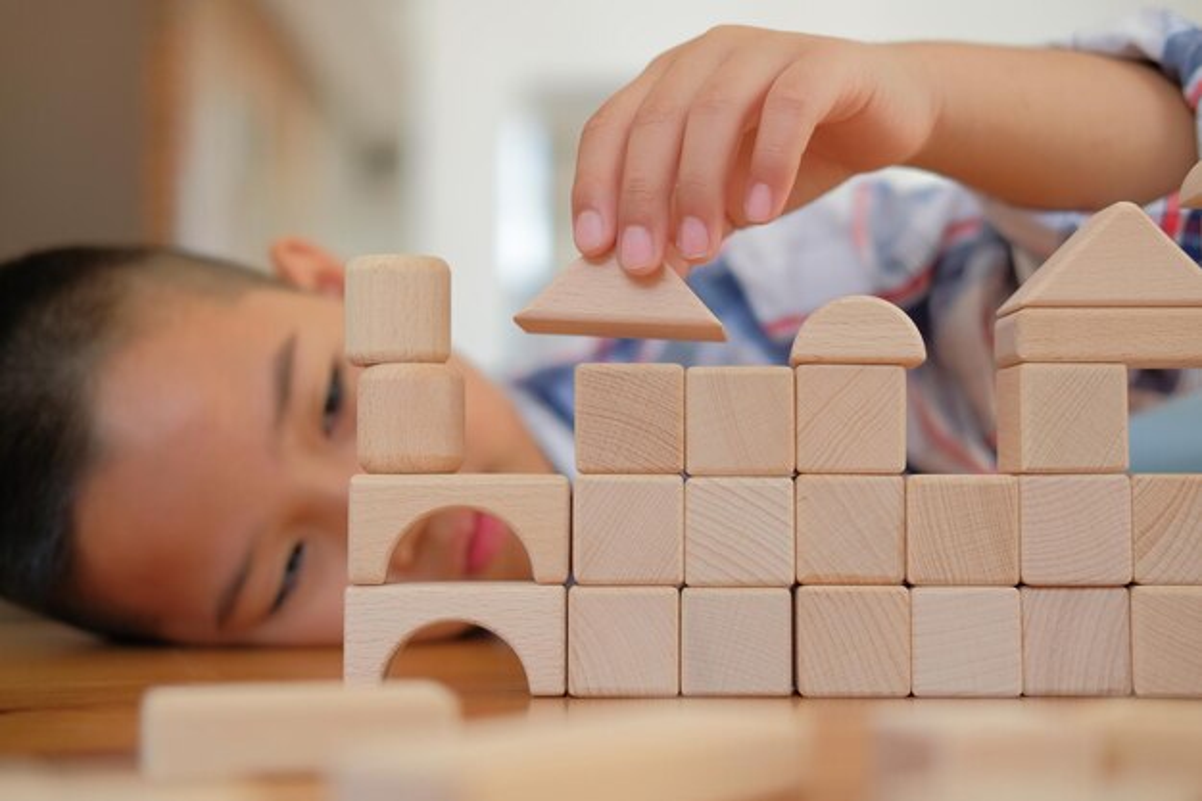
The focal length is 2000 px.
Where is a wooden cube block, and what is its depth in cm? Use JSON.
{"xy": [1062, 419], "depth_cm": 52.6}
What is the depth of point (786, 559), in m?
0.526
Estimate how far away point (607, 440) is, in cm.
53.0
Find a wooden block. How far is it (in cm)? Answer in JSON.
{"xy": [279, 725], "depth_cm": 42.2}
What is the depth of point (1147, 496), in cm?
52.5
